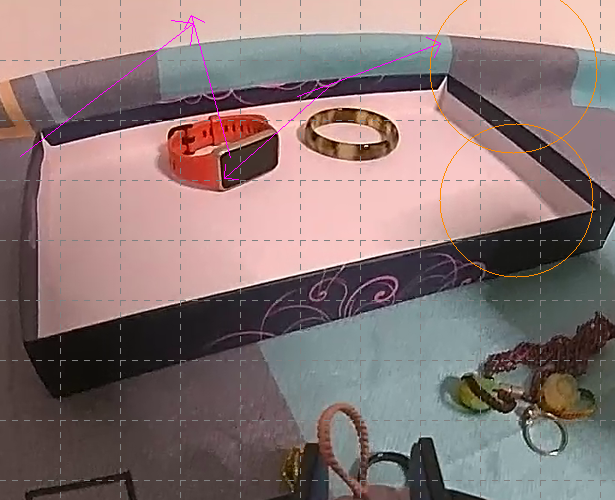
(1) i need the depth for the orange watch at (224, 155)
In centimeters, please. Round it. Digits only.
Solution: 28
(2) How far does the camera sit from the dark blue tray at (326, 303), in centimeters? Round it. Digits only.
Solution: 21
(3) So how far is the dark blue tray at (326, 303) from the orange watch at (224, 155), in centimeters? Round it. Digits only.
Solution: 11
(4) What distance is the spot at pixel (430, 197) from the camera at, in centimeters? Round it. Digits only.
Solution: 30
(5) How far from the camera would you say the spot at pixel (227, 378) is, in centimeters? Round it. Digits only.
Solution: 20
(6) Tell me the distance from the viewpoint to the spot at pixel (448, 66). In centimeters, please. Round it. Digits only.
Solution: 45
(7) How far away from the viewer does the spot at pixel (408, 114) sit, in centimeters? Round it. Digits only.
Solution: 38
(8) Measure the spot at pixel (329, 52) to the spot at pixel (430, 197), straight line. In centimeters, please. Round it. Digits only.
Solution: 18
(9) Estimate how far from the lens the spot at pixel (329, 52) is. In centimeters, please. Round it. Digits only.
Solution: 41
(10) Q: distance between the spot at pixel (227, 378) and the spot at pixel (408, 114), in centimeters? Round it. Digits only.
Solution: 26
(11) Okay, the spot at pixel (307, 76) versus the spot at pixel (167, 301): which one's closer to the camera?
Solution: spot at pixel (167, 301)
